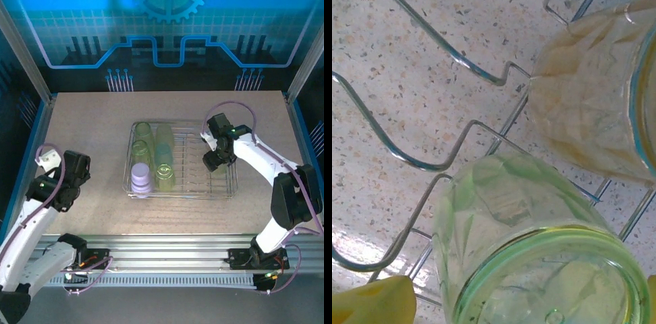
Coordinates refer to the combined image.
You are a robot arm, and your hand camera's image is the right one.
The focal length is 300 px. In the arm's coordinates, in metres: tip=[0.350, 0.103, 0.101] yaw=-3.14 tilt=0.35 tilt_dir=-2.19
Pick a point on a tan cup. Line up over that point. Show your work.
Tan cup: pixel (623, 92)
Where the gripper would land: (530, 291)
Offset right in the picture ≈ 0.022 m
Offset up in the picture ≈ 0.058 m
Picture right, in the arm's axes = (cos(yaw), sin(yaw)) = (cos(-3.14), sin(-3.14)) = (-1.000, -0.002)
Picture up, in the arm's axes = (-sin(yaw), cos(yaw)) = (0.002, -1.000)
Move = offset right × picture right + offset up × picture up = 0.022 × (-1.000, -0.002) + 0.058 × (0.002, -1.000) = (-0.022, -0.058) m
New position = tip + move = (0.350, 0.103) + (-0.022, -0.058) = (0.328, 0.045) m
Length of the move = √((-0.022)² + (-0.058)²) = 0.062 m
Lined up to begin with (within 0.02 m)? 0.062 ≥ 0.02, so no
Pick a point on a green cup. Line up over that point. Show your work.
Green cup: pixel (509, 215)
Where the gripper would land: (530, 291)
Offset right in the picture ≈ -0.006 m
Offset up in the picture ≈ 0.024 m
Picture right, in the arm's axes = (cos(yaw), sin(yaw)) = (cos(-3.14), sin(-3.14)) = (-1.000, -0.002)
Picture up, in the arm's axes = (-sin(yaw), cos(yaw)) = (0.002, -1.000)
Move = offset right × picture right + offset up × picture up = -0.006 × (-1.000, -0.002) + 0.024 × (0.002, -1.000) = (0.006, -0.024) m
New position = tip + move = (0.350, 0.103) + (0.006, -0.024) = (0.356, 0.079) m
Length of the move = √(0.006² + (-0.024)²) = 0.025 m
Lined up to begin with (within 0.02 m)? 0.025 ≥ 0.02, so no
